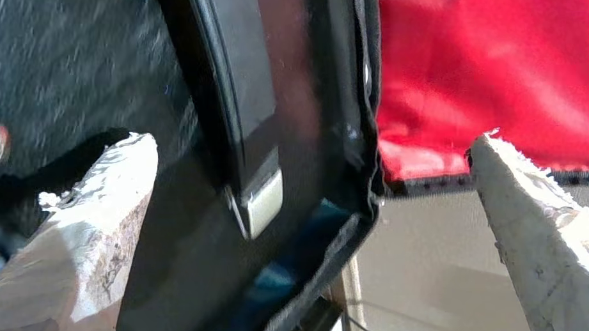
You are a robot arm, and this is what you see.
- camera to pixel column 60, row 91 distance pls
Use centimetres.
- About 12.1 cm.
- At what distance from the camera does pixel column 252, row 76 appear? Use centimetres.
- It's roughly 16.6 cm from the lens.
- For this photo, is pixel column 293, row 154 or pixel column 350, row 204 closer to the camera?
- pixel column 293, row 154
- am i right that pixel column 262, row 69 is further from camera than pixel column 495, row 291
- no
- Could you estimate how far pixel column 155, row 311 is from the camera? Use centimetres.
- I'd say 17.8 cm.
